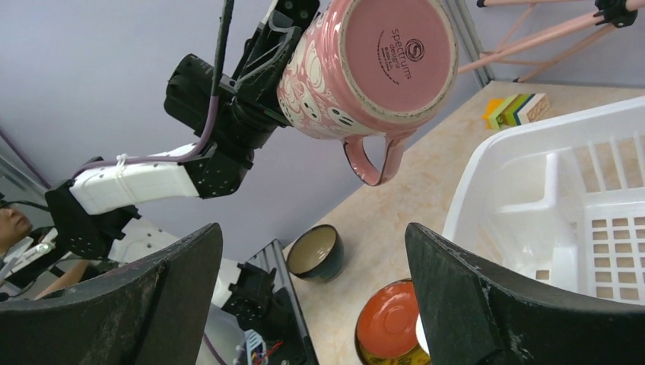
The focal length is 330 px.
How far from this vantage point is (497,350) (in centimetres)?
7.4

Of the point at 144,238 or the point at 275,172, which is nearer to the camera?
the point at 144,238

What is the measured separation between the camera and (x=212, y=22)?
69.4 centimetres

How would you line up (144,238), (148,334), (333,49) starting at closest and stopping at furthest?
(148,334)
(333,49)
(144,238)

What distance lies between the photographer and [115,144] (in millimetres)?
716

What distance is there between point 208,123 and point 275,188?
518 mm

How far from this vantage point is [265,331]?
577mm

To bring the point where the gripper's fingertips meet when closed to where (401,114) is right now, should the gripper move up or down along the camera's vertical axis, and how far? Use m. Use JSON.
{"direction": "up", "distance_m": 0.058}

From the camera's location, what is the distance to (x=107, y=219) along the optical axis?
1.513 ft

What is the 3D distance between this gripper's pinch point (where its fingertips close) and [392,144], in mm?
96

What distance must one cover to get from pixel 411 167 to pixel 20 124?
0.832m

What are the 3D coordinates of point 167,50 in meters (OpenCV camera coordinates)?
(-0.326, -0.282, 0.685)

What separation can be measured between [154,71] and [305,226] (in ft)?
1.715

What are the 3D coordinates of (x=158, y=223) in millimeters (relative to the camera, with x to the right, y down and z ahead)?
(-404, 94, 805)

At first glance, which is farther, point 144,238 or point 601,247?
point 144,238

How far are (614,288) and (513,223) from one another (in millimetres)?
116

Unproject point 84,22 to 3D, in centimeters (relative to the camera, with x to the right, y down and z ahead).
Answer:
(-46.1, -31.5, 62.9)

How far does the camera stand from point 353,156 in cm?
27.1

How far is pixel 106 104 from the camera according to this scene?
686 millimetres

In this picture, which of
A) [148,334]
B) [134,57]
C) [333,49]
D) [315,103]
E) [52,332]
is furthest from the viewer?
[134,57]

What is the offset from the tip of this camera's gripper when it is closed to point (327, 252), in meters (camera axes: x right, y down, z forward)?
(0.013, 0.113, 0.503)

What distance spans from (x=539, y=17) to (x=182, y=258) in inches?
30.92

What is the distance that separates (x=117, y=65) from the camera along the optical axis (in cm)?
66.8

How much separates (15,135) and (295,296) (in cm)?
65.6

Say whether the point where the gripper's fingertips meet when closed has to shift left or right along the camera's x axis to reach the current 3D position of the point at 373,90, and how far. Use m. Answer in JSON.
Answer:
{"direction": "right", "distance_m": 0.030}

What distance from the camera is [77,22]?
2.056 feet
